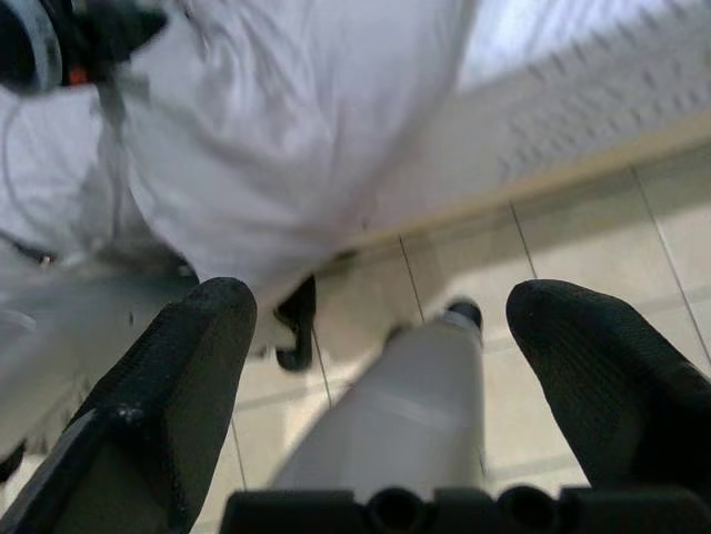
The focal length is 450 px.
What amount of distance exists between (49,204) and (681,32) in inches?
19.15

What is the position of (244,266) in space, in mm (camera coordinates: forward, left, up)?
(341, 84, -3)

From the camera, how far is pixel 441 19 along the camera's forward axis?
0.28 meters

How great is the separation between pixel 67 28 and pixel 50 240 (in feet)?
0.60

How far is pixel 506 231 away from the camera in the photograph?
70.7 centimetres

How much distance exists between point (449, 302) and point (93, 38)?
1.896ft

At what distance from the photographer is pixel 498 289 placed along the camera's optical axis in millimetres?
702

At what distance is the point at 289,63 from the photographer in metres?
0.28

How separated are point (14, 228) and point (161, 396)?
393 millimetres

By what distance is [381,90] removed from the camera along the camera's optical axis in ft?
0.92

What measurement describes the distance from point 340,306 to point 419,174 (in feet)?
1.28

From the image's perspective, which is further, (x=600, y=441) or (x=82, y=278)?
(x=82, y=278)

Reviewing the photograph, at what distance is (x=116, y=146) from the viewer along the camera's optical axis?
29.6cm

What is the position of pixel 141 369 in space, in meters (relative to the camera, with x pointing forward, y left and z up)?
(0.065, 0.031, -0.016)

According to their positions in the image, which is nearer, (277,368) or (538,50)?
(538,50)

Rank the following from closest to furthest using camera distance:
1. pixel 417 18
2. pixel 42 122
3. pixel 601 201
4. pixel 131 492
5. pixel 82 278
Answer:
pixel 131 492, pixel 417 18, pixel 42 122, pixel 82 278, pixel 601 201

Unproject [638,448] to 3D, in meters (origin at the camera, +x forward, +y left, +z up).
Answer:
(0.064, -0.040, -0.027)

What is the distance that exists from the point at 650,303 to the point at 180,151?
672 mm

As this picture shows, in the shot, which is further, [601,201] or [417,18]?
[601,201]

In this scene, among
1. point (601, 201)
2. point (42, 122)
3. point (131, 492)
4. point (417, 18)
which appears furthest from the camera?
point (601, 201)

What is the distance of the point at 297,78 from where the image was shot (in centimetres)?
27.9

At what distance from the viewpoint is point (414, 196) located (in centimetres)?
45.2

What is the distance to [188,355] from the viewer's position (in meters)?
0.07
